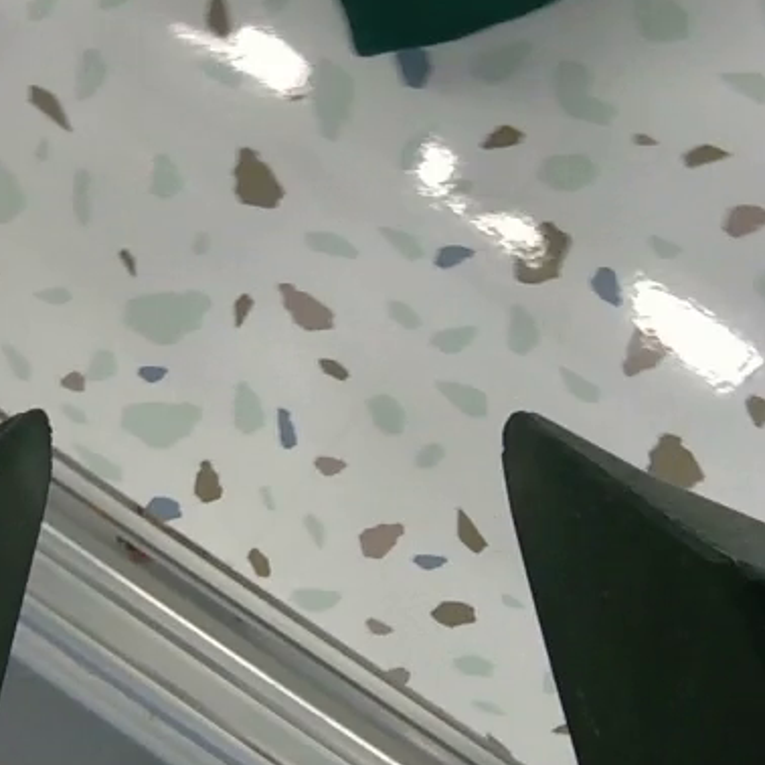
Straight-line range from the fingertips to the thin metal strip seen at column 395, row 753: 24.4 centimetres.
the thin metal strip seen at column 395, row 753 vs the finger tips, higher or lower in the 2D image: Lower.
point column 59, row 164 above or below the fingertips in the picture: Above.
